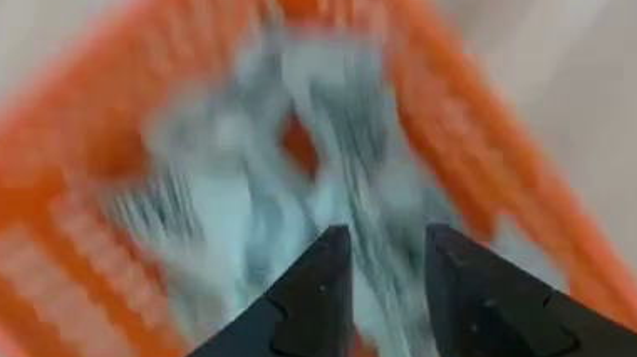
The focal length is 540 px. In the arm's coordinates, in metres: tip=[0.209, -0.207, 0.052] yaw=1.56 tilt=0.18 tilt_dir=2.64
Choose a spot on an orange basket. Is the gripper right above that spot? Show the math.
Orange basket: at (10, 240)
Spot straight below the gripper: (358, 190)
Error right in the picture ≈ -0.082 m
Error up in the picture ≈ -0.004 m
Picture right, in the arm's axes = (cos(yaw), sin(yaw)) = (cos(1.56), sin(1.56)) = (0.011, 1.000)
Picture up, in the arm's axes = (-sin(yaw), cos(yaw)) = (-1.000, 0.011)
Move = error right × picture right + error up × picture up = -0.082 × (0.011, 1.000) + (-0.004) × (-1.000, 0.011) = (0.003, -0.082) m
Goal = tip + move = (0.209, -0.207) + (0.003, -0.082) = (0.212, -0.289) m
Length of the move = √(0.003² + (-0.082)²) = 0.082 m
Lined up (within 0.02 m)? 0.082 ≥ 0.02, so no
